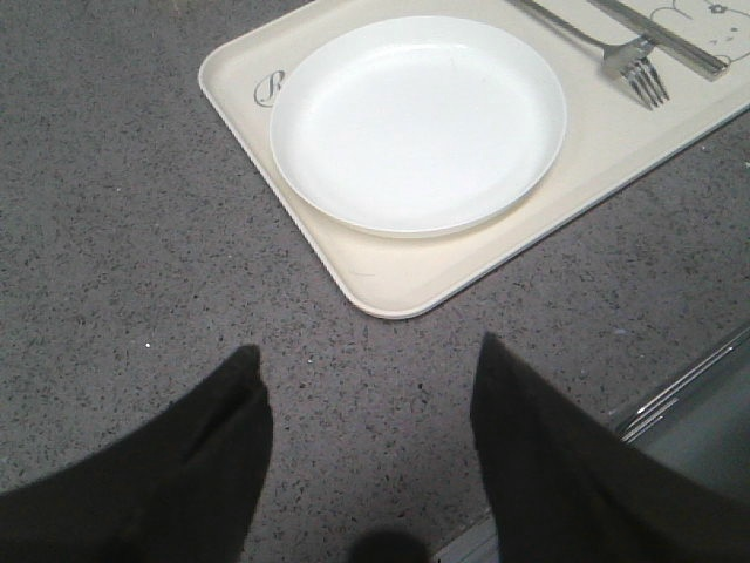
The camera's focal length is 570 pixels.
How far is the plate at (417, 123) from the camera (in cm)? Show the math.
True size ≈ 18.2 cm
Edge pixels: (271, 126), (565, 126)
Size in pixels = 565 − 271 = 294 px
Depth = focal length × true size / size in pixels = 570 × 18.2 / 294 = 35.3 cm
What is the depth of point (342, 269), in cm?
32.4
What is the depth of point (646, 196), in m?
0.33
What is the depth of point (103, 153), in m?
0.40
